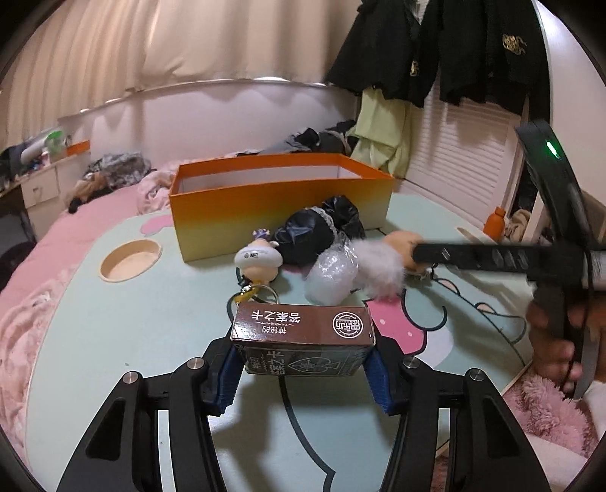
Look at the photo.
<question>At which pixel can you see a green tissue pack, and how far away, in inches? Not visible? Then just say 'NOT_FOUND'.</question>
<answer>NOT_FOUND</answer>
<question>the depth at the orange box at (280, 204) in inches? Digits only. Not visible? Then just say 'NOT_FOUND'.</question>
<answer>8</answer>
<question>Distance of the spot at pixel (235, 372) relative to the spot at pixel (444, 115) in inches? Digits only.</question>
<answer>45</answer>
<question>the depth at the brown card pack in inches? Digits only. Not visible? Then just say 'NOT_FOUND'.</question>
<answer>3</answer>
